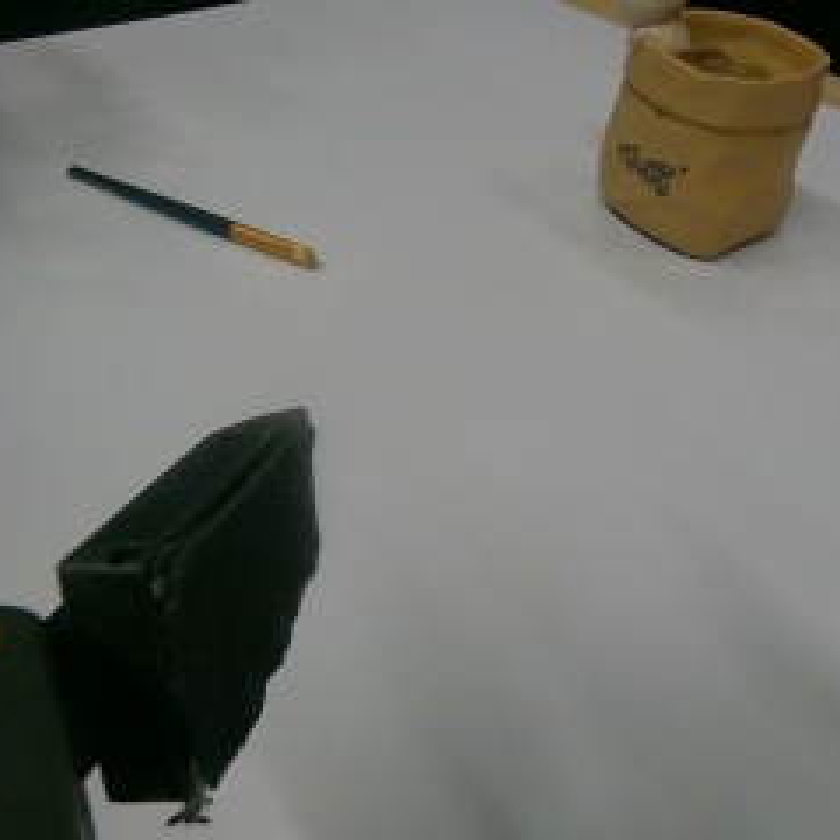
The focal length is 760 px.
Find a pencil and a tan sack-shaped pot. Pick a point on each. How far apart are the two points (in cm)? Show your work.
Pencil: pixel (204, 218), depth ≈ 33.1 cm
Tan sack-shaped pot: pixel (719, 103), depth ≈ 27.7 cm
Offset across the image ≈ 21.4 cm
Depth offset = 33.1 − 27.7 = 5.4 cm
Total distance = √(offset across the image² + depth offset²) = √(21.4² + 5.4²) = 22.1 cm
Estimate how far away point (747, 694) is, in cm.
18.9
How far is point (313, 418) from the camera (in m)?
0.254
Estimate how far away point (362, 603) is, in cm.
20.5
